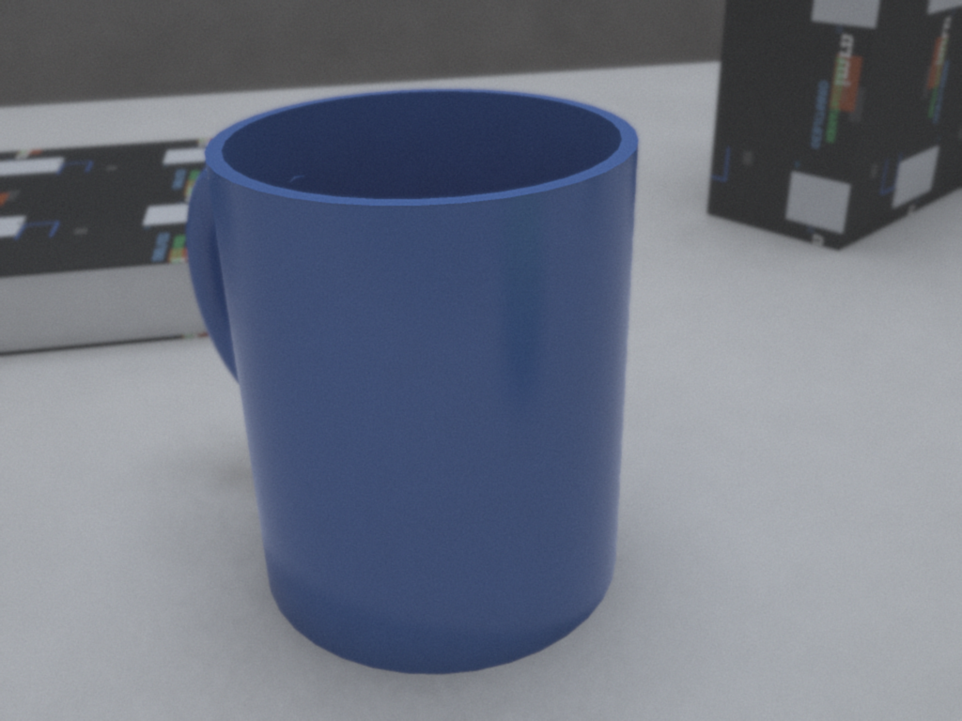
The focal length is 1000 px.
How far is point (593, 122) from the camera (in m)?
0.194
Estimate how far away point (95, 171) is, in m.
0.393
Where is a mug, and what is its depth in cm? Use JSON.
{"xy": [426, 361], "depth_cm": 15.8}
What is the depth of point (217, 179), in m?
0.163
